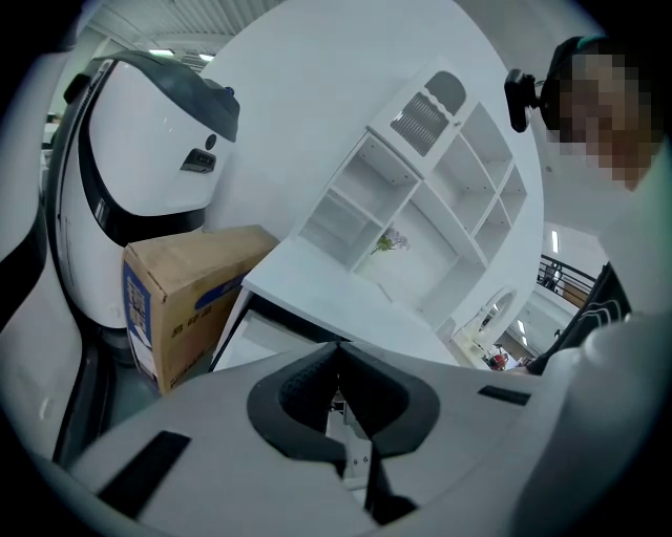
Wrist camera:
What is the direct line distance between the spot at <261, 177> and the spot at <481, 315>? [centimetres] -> around 221 cm
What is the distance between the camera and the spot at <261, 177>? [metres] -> around 0.73 m
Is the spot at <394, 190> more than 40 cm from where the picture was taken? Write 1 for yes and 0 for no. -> 1
